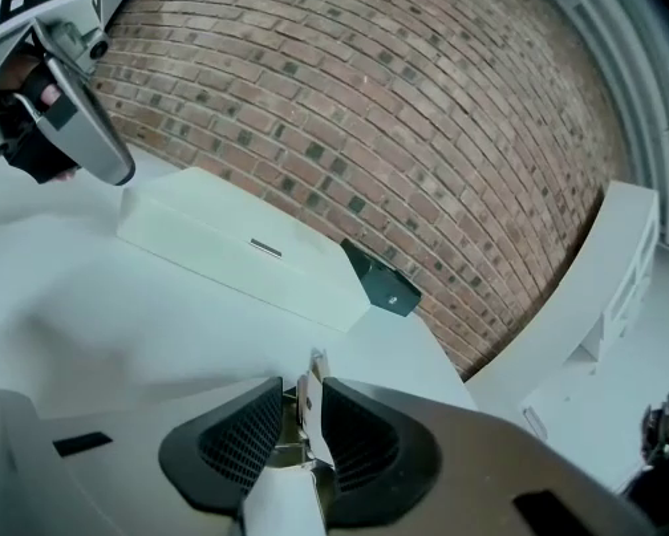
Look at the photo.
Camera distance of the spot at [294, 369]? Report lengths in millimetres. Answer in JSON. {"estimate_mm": 159}
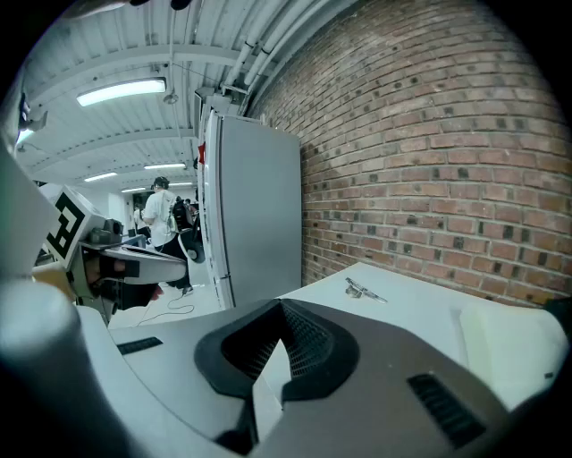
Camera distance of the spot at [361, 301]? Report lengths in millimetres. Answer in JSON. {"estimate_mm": 328}
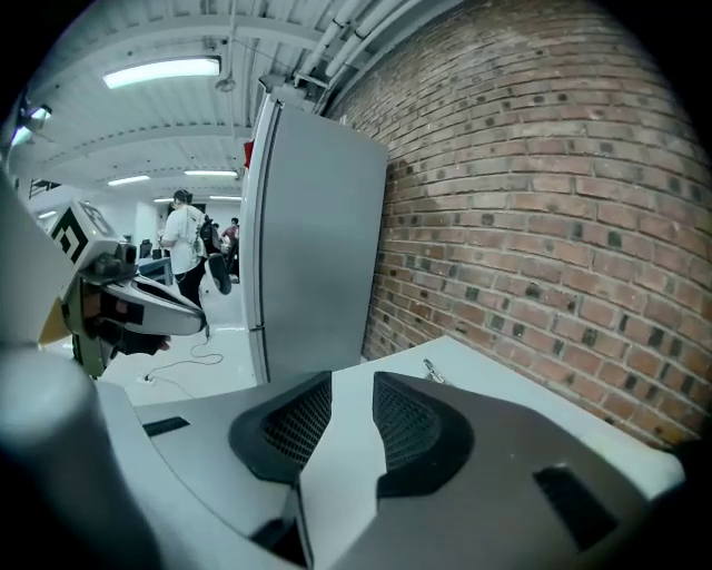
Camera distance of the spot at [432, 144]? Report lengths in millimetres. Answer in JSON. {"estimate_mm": 446}
